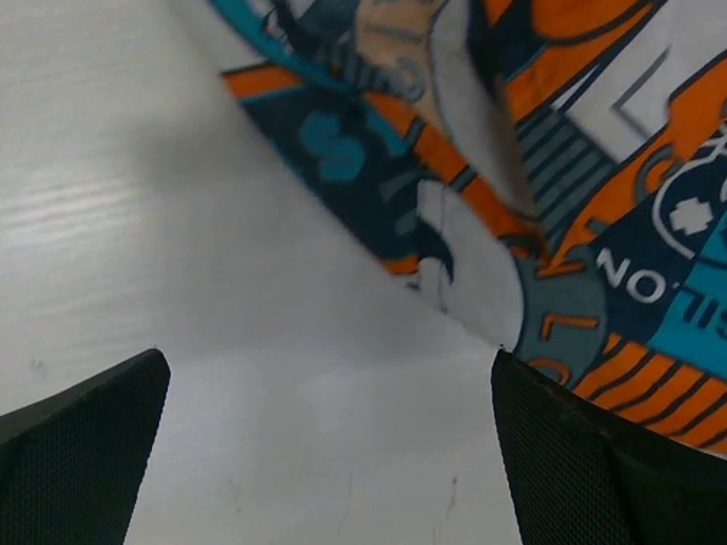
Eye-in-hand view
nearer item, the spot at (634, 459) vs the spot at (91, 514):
spot at (634, 459)
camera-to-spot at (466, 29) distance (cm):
19.1
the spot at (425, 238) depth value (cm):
20.8
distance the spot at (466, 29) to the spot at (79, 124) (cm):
13.9
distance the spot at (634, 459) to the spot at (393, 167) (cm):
14.0
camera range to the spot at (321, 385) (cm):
24.4
